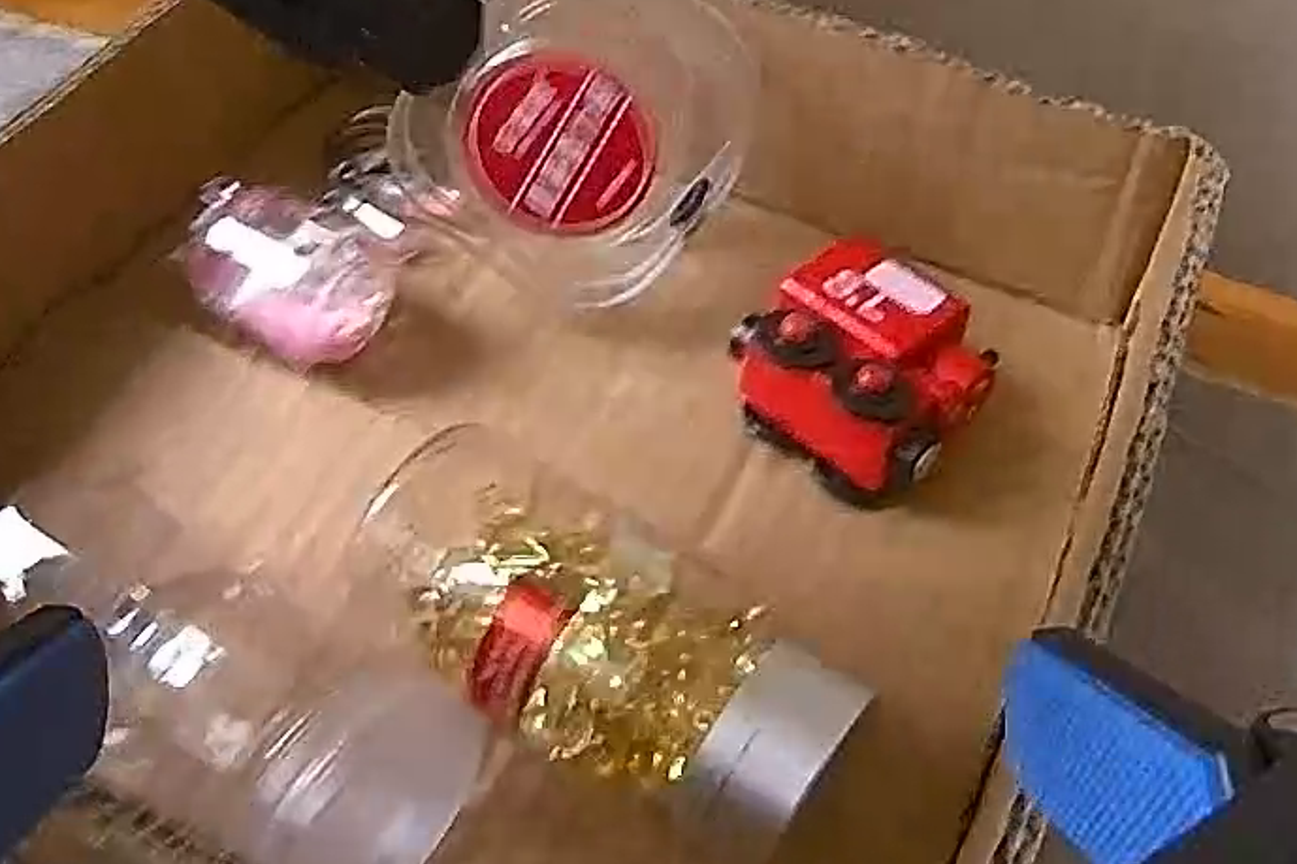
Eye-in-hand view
**Question:** One statement says the box at pixel (29, 307) is right of the image centre; another says it is left. Which should be rejected, the second or the first?
1: the first
2: the second
**Answer:** 1

**Question:** Which side, right or left, should the arm veer to avoid clipping the box at pixel (29, 307)?
1: right
2: left
**Answer:** 1

